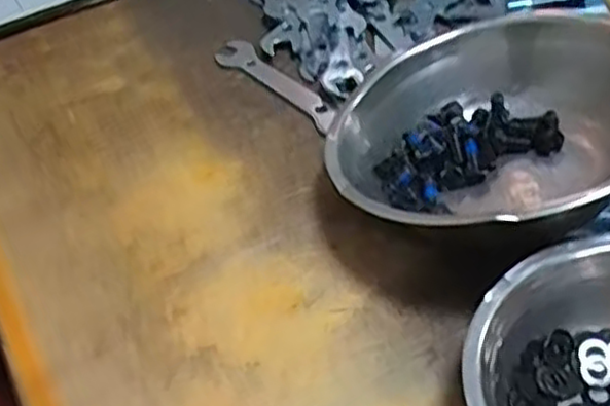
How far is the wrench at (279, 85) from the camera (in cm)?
60.6
